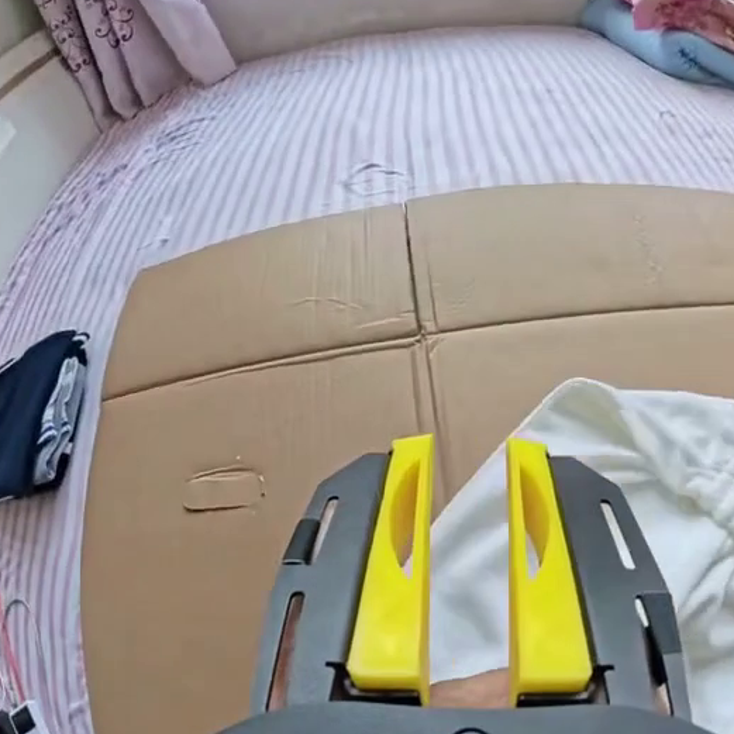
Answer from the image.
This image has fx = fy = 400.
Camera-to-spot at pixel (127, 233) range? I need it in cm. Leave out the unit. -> 80.8
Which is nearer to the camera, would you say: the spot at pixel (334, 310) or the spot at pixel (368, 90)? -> spot at pixel (334, 310)
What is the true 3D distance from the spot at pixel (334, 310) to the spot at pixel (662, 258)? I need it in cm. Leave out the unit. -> 46.5
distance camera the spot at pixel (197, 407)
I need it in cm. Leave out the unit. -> 50.2
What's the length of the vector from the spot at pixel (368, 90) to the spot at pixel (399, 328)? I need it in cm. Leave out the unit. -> 78.5
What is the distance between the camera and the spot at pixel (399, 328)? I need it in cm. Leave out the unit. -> 48.7
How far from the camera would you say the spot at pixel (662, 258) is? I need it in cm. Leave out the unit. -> 45.6
